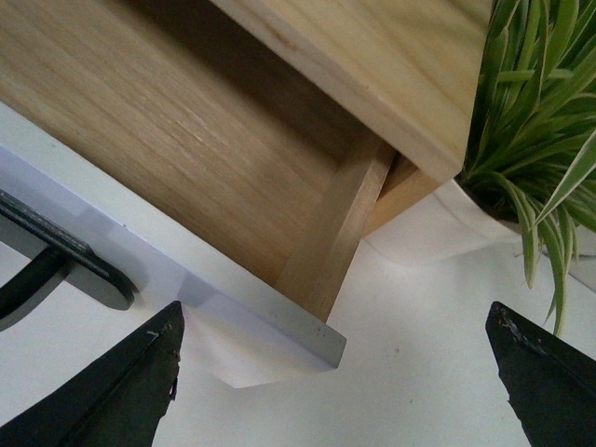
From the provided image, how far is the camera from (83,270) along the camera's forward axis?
0.103 meters

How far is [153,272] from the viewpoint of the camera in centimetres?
9.8

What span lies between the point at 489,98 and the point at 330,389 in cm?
26.3

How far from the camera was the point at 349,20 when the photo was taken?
0.138m

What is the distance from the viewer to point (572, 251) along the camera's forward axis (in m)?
0.253

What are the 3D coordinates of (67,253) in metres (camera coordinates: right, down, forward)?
(-0.063, 0.007, 0.100)

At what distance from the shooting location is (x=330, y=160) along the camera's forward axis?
223 millimetres

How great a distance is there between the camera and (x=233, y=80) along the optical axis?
212 millimetres

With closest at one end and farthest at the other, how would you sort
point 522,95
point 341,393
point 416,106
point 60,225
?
point 60,225, point 416,106, point 522,95, point 341,393

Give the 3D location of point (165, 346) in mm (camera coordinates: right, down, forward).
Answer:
(-31, 28, 86)

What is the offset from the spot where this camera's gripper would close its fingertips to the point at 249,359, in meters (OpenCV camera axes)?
(-0.024, 0.020, 0.018)

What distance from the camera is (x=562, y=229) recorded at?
0.824ft

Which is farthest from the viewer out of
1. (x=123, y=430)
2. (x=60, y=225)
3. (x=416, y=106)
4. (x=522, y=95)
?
(x=522, y=95)

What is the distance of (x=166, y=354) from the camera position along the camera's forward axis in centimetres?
8.7

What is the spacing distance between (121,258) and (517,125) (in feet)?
0.926

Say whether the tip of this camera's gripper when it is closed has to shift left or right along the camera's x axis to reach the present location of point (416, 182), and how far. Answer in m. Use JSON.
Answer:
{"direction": "right", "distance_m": 0.038}

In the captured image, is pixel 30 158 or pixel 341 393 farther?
pixel 341 393

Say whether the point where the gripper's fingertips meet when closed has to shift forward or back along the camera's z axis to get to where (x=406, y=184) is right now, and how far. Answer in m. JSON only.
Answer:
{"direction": "forward", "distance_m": 0.046}

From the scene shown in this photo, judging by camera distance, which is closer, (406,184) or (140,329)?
(140,329)

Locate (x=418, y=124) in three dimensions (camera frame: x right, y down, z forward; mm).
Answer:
(42, -36, 129)

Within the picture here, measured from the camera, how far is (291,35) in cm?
12.2

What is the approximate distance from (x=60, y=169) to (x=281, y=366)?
0.254 feet

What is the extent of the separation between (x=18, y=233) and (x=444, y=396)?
1.201 ft

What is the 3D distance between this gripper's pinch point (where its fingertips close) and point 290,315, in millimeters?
13

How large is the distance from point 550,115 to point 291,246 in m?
0.208

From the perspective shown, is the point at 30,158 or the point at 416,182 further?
the point at 416,182
